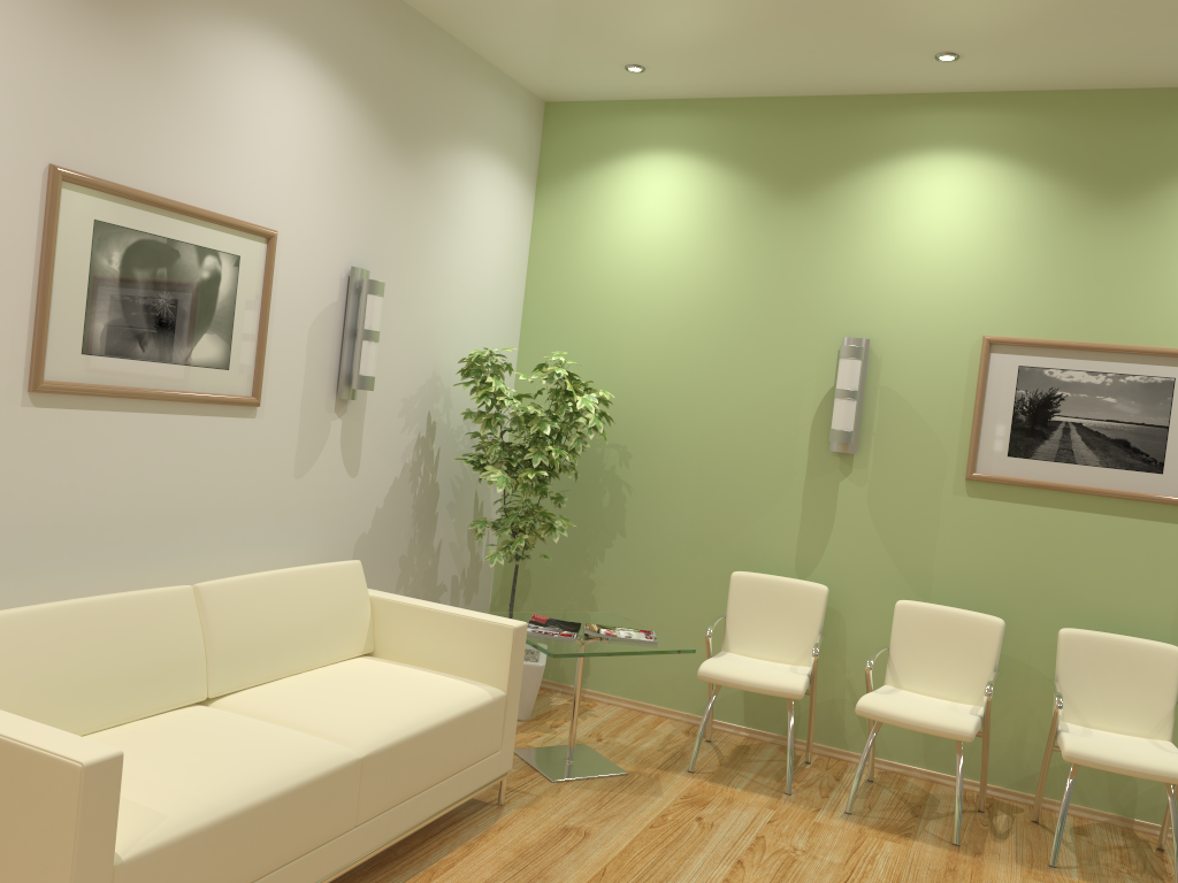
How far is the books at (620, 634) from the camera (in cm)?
462.3
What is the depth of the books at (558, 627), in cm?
456.9
